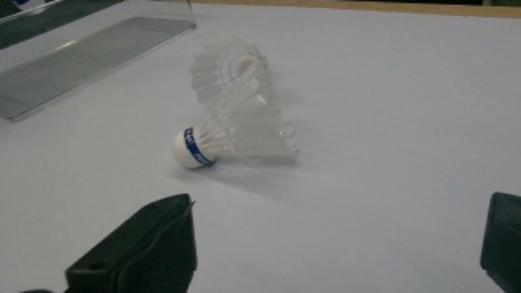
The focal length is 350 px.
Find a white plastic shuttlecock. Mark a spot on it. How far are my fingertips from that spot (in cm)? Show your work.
Where the fingertips would meet: pixel (335, 206), depth ≈ 11.2 cm
White plastic shuttlecock: pixel (246, 129), depth ≈ 20.5 cm
Ahead = object depth - fingertip depth = 20.5 - 11.2 = 9.3 cm
Right of the fingertips ≈ -4.6 cm
Down from the fingertips ≈ -4.1 cm
Total distance = √(ahead² + right² + down²) = √(9.3² + (-4.6)² + (-4.1)²) = 11.2 cm
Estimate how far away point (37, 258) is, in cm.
19.2
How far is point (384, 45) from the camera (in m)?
0.35
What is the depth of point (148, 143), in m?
0.27
